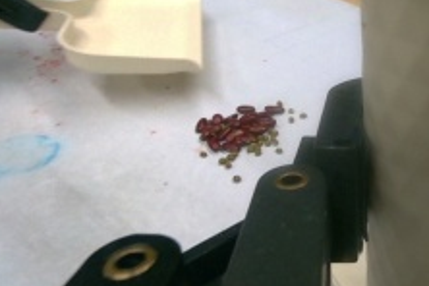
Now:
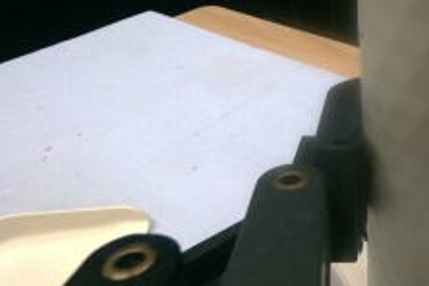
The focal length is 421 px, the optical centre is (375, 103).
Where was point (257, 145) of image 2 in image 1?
[312, 54]
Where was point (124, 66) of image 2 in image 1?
out of view
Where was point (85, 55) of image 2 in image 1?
out of view
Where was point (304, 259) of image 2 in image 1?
on the gripper
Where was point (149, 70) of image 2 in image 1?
out of view
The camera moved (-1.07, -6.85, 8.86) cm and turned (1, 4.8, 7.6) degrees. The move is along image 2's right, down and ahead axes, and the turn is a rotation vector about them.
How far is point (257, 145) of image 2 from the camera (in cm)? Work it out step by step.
In image 1: (312, 54)
Lens distortion: small
With the camera's turn undone = (312, 54) rotated by (-1, -4.8, -7.6) degrees = (270, 72)
Shift in y = 72 - 145 = -73 px
Pixels from centre = 72 - 103 = -31 px
Depth = (focal length · move down - pixels from centre · move ahead) / shift = (421 · (-6.85) - (-31) · 8.86) / (-73) = (-2883.85 - (-274.66)) / (-73) = -2609.19 / (-73) = 35.7 cm
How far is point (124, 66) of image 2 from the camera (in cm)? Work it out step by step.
In image 1: out of view, so can't triangulate
Depth by eye ≈ 45.1 cm
